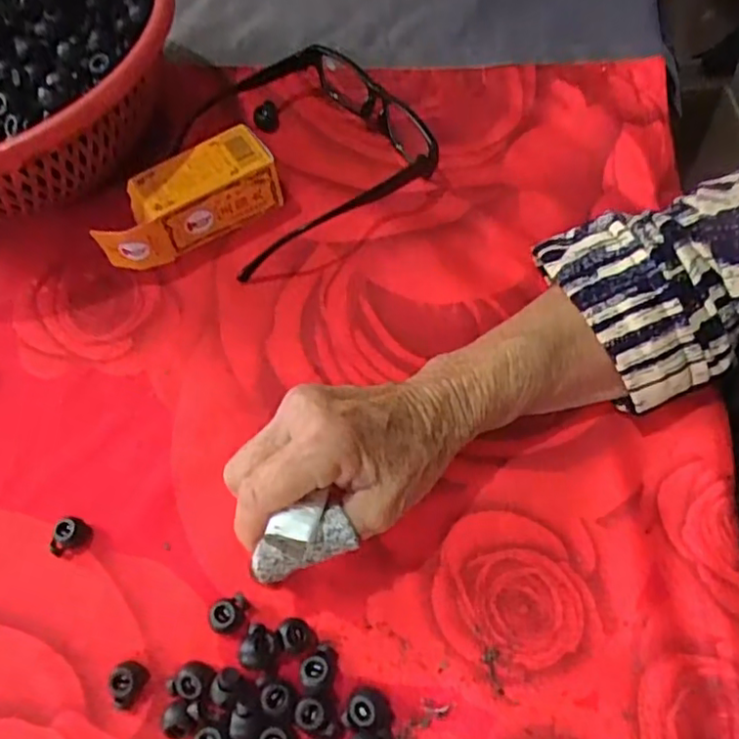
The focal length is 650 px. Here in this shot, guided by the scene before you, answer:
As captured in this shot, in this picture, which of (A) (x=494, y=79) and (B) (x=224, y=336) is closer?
(B) (x=224, y=336)

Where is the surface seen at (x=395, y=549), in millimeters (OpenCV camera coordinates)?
(12, 87, 315)

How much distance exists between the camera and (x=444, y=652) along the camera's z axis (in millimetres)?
291

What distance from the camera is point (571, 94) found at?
0.44m

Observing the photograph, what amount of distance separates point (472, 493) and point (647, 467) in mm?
87

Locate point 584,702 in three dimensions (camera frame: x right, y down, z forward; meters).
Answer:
(0.090, 0.140, 0.274)

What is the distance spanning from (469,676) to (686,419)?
165mm

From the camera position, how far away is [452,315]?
0.38 meters

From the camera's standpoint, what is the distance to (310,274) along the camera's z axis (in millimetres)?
395

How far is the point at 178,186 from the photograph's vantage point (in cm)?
38.2

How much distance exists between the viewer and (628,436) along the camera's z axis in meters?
0.34

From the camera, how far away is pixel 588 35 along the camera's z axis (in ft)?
2.08

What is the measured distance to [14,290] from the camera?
403 millimetres

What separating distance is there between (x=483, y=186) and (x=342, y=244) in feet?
0.32

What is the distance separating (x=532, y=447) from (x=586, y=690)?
0.11m

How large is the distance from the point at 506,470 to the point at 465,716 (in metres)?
0.11

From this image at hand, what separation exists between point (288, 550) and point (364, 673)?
0.07 metres

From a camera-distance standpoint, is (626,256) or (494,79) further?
(494,79)

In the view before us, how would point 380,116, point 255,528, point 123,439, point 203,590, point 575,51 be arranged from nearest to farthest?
point 255,528
point 203,590
point 123,439
point 380,116
point 575,51

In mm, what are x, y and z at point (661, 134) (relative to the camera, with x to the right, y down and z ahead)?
(184, -149, 413)

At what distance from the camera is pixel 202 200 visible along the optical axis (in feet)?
1.26

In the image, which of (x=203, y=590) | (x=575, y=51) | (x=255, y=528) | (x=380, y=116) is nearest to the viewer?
(x=255, y=528)
